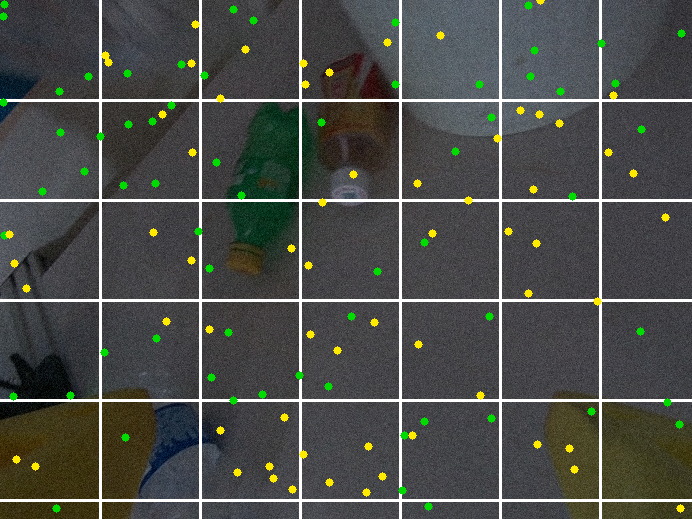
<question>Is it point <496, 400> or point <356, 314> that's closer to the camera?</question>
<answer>point <496, 400></answer>
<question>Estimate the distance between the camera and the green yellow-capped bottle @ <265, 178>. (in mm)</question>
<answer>~358 mm</answer>
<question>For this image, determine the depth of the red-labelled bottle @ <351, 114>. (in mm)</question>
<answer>~340 mm</answer>
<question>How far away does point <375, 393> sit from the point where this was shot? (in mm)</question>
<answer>~293 mm</answer>
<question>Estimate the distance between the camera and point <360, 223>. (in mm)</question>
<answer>~360 mm</answer>
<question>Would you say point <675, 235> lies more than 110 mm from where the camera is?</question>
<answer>yes</answer>
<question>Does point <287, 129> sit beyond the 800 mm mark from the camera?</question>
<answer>no</answer>
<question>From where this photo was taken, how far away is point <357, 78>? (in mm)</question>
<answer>~354 mm</answer>
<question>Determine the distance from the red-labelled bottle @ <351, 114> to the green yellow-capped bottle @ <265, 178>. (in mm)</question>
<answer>~89 mm</answer>
